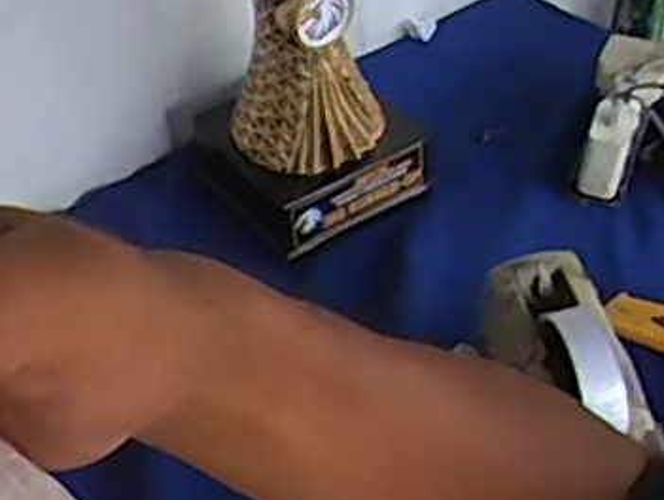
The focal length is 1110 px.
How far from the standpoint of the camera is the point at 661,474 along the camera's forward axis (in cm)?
37.1

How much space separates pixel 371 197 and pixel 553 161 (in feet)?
0.464

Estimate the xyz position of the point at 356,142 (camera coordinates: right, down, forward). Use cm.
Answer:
(1.8, -7.9, 82.5)

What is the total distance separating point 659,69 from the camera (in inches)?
34.17

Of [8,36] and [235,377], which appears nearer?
[235,377]

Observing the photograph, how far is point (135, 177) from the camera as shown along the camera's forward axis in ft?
2.983

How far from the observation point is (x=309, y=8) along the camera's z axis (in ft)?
2.430

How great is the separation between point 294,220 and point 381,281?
0.115 meters

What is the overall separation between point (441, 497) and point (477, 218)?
20.33 inches

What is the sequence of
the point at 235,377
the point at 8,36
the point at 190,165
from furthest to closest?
the point at 190,165
the point at 8,36
the point at 235,377

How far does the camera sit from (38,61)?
0.809 m

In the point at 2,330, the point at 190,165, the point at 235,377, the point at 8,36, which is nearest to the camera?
the point at 2,330

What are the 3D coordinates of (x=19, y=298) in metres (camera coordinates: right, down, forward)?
(-0.053, 0.008, 0.185)

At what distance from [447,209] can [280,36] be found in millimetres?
187

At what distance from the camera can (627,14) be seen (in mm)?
1001

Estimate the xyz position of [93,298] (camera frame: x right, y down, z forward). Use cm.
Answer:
(-4.2, 0.9, 19.5)

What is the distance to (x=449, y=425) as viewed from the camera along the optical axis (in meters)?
0.330

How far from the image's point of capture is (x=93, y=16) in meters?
0.812

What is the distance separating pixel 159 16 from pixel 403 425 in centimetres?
58.3

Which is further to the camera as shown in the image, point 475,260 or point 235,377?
point 475,260

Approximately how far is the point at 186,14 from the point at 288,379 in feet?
1.980

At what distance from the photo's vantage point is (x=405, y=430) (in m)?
0.320
